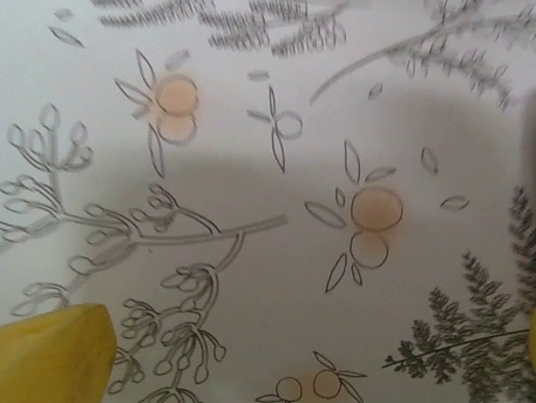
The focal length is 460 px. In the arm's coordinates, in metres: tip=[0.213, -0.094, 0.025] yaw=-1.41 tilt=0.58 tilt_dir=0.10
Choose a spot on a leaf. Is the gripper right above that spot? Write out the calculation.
Leaf: pixel (319, 212)
Spot straight below the gripper: (335, 305)
Gap right in the image: about -0.003 m
Gap up in the image: about 0.023 m
Image right, in the arm's axes = (cos(yaw), sin(yaw)) = (cos(-1.41), sin(-1.41)) = (0.160, -0.987)
Image up, in the arm's axes = (-sin(yaw), cos(yaw)) = (0.987, 0.160)
Move = gap right * image right + gap up * image up = -0.003 * (0.160, -0.987) + 0.023 * (0.987, 0.160) = (0.022, 0.007) m
Target = tip + move = (0.213, -0.094) + (0.022, 0.007) = (0.235, -0.087) m
Distance to move = sqrt(0.022^2 + 0.007^2) = 0.023 m
Lined up (within 0.02 m)? 0.023 >= 0.02, so no
